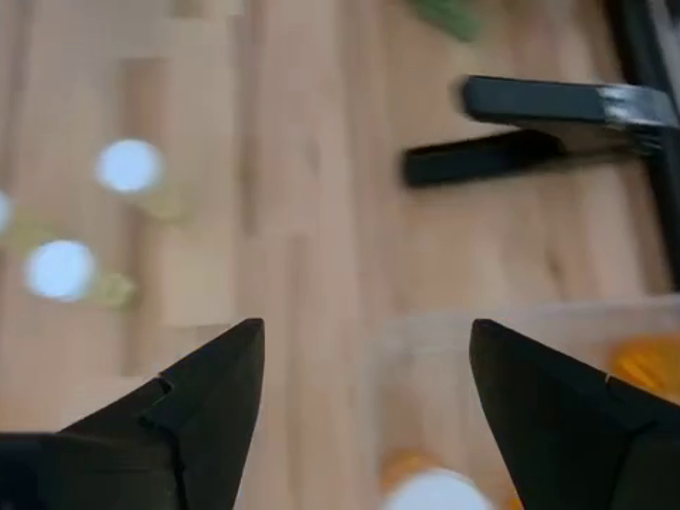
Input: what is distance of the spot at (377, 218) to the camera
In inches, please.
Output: 10.8 inches
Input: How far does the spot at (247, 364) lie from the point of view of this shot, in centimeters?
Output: 8.7 centimeters
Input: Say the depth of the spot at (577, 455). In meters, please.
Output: 0.069 meters
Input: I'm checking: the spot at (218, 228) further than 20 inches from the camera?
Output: No
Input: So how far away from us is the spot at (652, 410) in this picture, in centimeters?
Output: 6.4 centimeters
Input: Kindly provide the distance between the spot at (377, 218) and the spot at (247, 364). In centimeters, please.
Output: 19.5 centimeters
